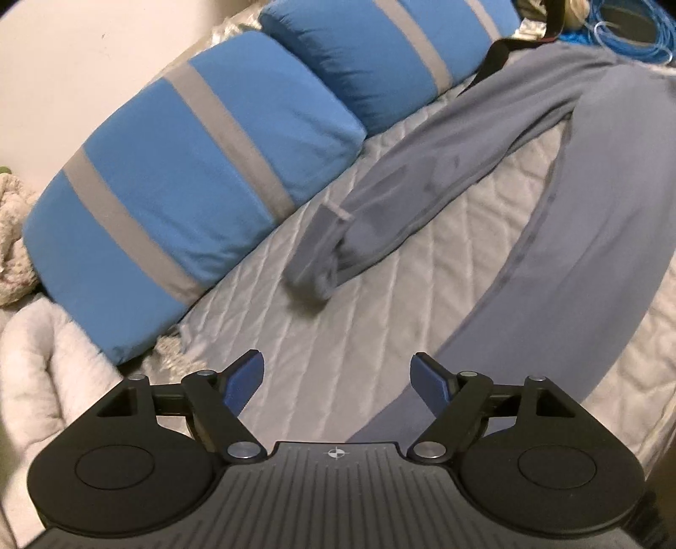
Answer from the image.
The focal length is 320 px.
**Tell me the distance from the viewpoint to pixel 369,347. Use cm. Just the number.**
31.6

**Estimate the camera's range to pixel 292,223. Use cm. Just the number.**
50.9

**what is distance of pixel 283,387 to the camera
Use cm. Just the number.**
34.0

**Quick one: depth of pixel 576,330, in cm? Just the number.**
21.0

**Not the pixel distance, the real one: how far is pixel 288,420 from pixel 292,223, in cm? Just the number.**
31.4

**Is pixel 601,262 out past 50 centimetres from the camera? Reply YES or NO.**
NO.

